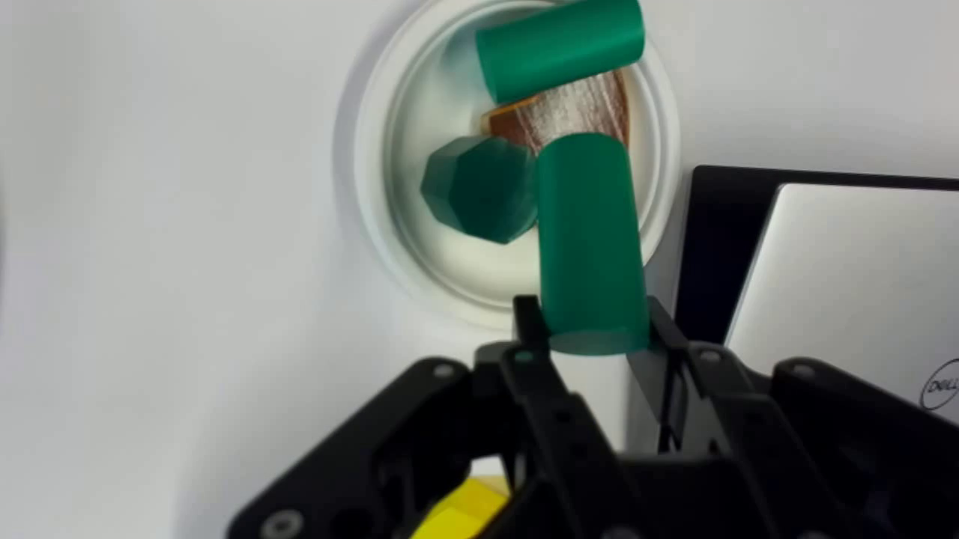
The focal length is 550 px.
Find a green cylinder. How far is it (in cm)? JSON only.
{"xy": [592, 240], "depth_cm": 15.2}
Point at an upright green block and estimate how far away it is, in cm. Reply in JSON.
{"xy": [479, 189], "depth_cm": 19.9}
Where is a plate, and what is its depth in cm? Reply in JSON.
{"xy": [471, 266], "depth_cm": 24.8}
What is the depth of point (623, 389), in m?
0.299
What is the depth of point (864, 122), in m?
0.312
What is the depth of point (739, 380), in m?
0.116
